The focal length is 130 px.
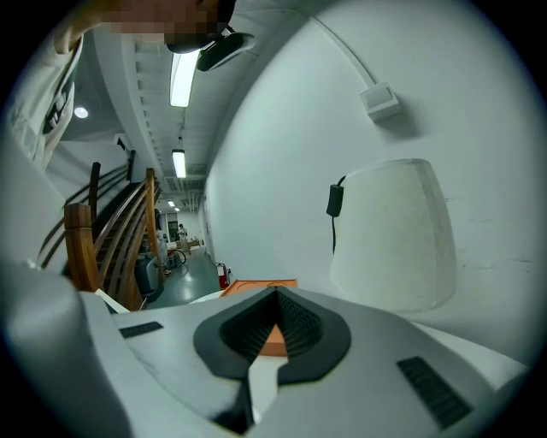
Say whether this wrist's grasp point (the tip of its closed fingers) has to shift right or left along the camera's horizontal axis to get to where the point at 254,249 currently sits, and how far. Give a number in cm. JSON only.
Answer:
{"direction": "left", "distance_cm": 14.6}

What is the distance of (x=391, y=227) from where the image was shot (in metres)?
0.108

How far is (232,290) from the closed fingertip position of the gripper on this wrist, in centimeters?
38.3

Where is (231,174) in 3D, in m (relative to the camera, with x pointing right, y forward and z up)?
(-0.443, 1.208, 0.460)

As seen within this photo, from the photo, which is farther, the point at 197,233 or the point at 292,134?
the point at 197,233

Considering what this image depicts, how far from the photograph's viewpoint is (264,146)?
67.6cm

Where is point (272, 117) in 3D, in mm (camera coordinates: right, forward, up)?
(-18, 591, 562)

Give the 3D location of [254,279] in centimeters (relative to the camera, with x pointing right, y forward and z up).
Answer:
(-17.0, 97.2, -46.5)

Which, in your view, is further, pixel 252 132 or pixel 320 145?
pixel 252 132

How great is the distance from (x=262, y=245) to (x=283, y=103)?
79.2 centimetres

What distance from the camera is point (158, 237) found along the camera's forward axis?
2.334m

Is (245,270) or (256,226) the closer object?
(256,226)

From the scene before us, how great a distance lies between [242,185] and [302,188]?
2.077ft

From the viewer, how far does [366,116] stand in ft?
0.826

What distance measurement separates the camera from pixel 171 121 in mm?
1220

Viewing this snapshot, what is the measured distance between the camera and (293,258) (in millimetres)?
570

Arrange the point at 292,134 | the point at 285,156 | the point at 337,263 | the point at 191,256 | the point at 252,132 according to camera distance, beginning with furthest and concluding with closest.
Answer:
the point at 191,256, the point at 252,132, the point at 285,156, the point at 292,134, the point at 337,263

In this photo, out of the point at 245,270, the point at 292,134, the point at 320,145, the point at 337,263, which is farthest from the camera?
the point at 245,270

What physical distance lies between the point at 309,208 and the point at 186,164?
3079mm

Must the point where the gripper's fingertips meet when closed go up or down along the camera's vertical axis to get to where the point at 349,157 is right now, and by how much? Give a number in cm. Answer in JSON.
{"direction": "up", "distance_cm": 23.5}

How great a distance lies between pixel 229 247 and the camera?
1467 millimetres

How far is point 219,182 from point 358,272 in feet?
6.071

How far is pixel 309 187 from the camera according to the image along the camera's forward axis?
1.500 feet

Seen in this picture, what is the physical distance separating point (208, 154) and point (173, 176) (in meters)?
1.188

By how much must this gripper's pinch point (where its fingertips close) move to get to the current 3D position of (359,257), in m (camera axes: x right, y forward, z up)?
(0.108, 0.031, 0.009)

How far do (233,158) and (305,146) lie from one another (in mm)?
905

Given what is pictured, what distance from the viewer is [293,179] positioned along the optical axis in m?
0.522
